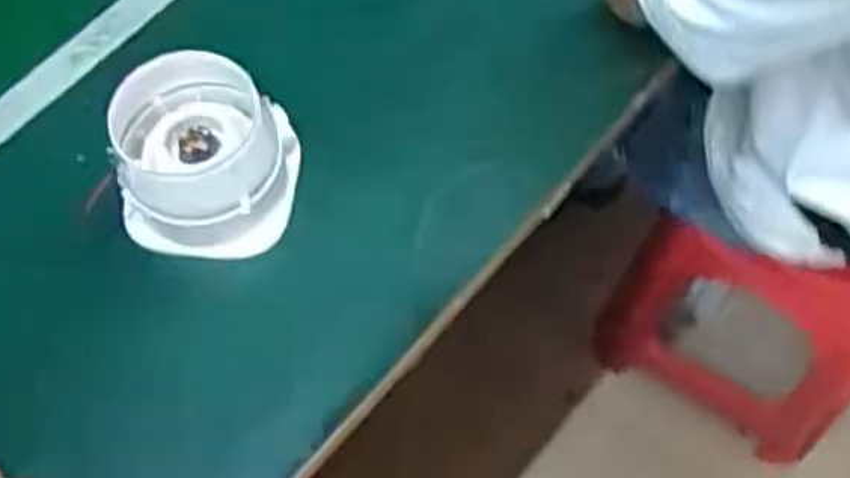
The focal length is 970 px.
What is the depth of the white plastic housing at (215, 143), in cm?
76.9
